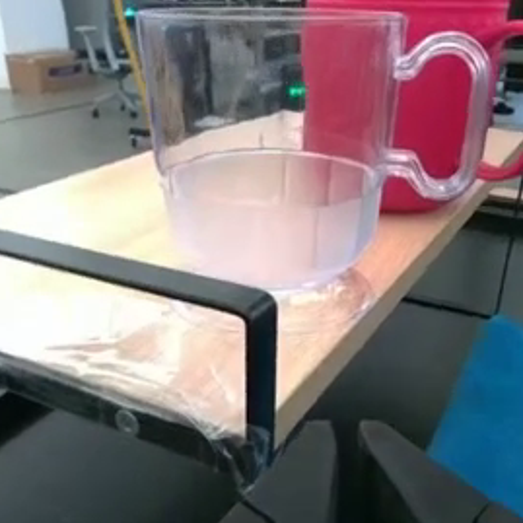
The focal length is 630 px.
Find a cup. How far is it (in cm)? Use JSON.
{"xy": [275, 78], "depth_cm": 14.9}
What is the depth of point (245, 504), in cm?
7.5
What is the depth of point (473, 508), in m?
0.072
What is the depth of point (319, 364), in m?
0.175
